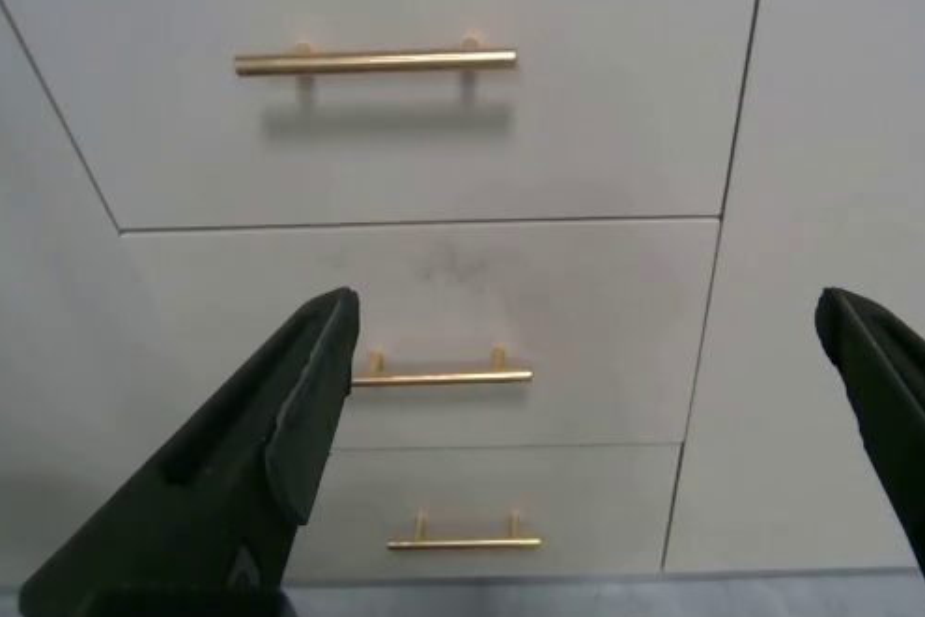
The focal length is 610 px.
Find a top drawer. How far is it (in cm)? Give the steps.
Location: (583, 135)
Endpoints: (60, 106), (735, 106)
Apparent size = 735 - 60 = 675 px
Actual size ≈ 38.5 cm
Depth = focal length * actual size / apparent size = 610 * 38.5 / 675 = 34.8 cm
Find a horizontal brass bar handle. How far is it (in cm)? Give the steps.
Location: (298, 64)
Endpoints: (234, 66), (516, 58)
Apparent size = sqrt((516 - 234)^2 + (66 - 58)^2) = 282 px
Actual size ≈ 14.3 cm
Depth = focal length * actual size / apparent size = 610 * 14.3 / 282 = 30.9 cm
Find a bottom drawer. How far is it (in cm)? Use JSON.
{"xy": [589, 494], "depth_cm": 59.4}
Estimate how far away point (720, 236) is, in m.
0.408
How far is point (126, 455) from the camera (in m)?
0.556
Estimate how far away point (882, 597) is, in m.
0.753
